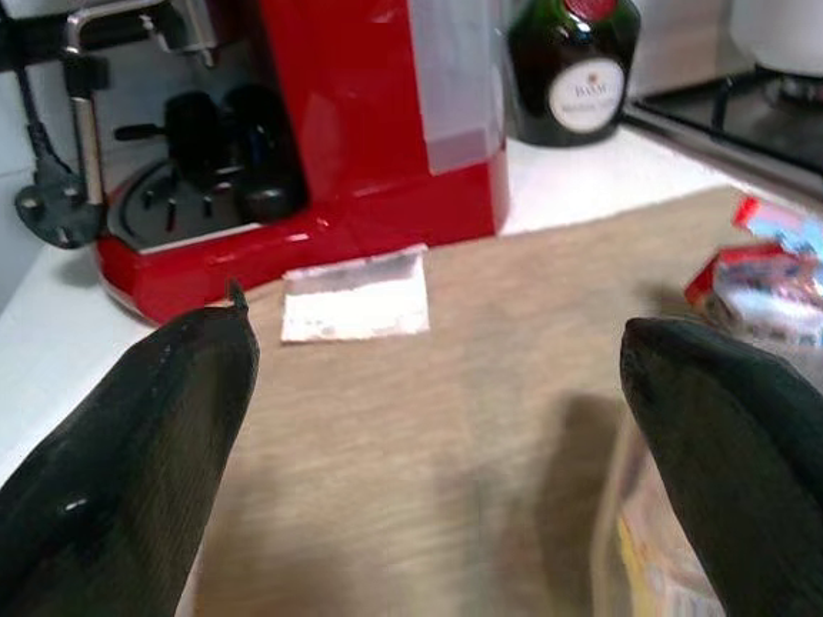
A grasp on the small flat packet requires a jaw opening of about 2.9 inches.
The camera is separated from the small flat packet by 11.8 inches.
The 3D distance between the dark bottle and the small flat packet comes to 10.6 inches.
